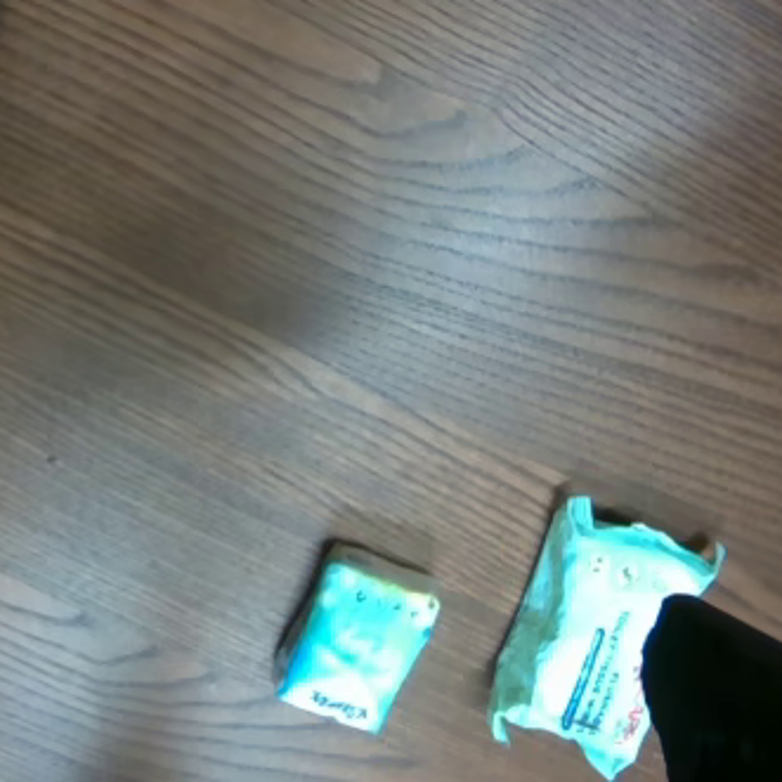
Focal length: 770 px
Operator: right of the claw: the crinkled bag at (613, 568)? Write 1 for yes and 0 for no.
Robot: 1
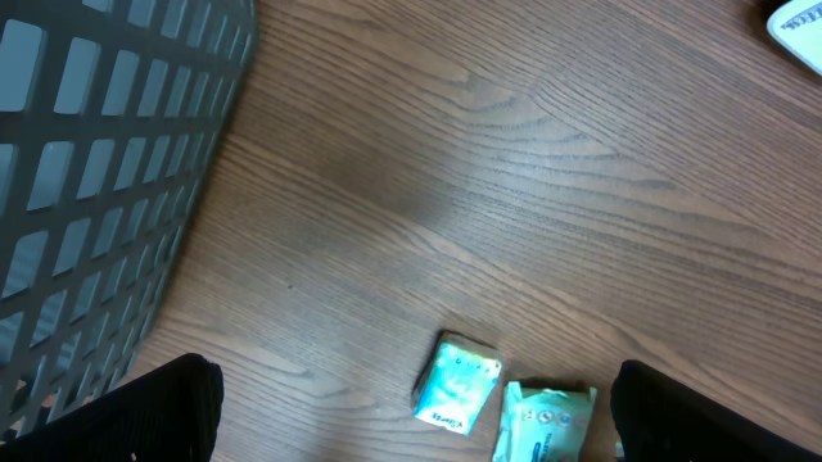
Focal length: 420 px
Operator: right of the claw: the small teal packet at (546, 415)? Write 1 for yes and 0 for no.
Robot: 1
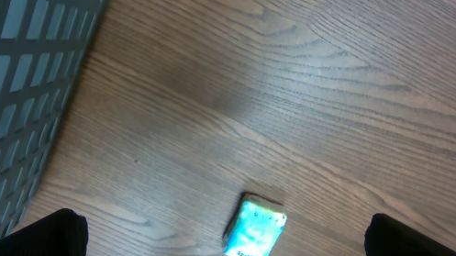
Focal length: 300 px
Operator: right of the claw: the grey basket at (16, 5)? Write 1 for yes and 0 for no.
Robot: 0
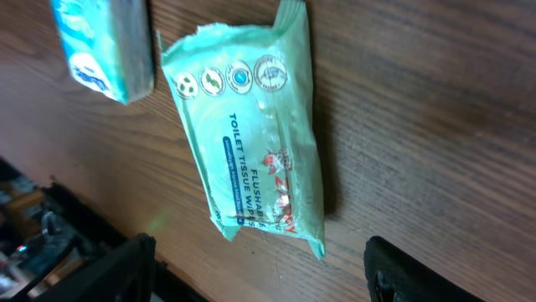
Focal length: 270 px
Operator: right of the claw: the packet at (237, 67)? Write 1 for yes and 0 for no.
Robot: 0
